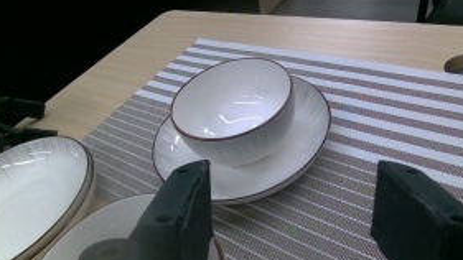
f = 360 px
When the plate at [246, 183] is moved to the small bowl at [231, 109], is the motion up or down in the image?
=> up
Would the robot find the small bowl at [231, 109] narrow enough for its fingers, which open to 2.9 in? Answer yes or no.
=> No.
